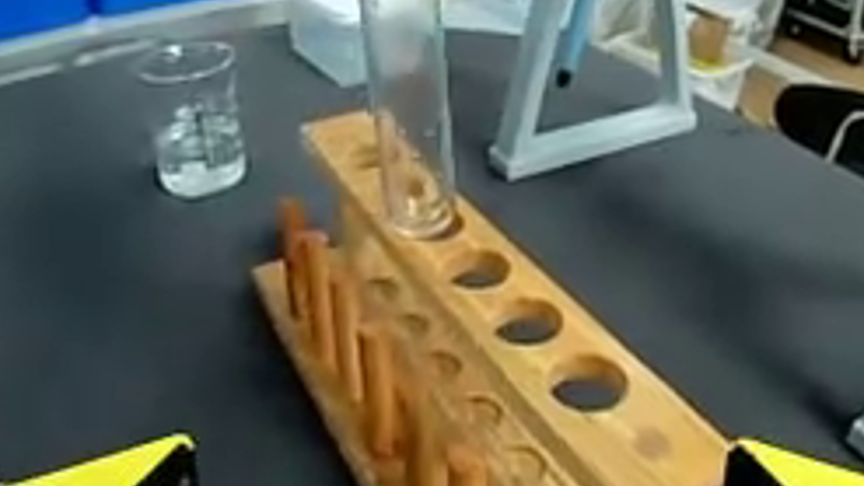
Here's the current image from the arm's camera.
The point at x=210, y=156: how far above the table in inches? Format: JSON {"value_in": 1.0}
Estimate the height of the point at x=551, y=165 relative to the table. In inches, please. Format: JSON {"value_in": 0.0}
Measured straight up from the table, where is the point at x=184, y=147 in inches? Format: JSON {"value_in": 1.3}
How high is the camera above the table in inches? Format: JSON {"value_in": 9.0}
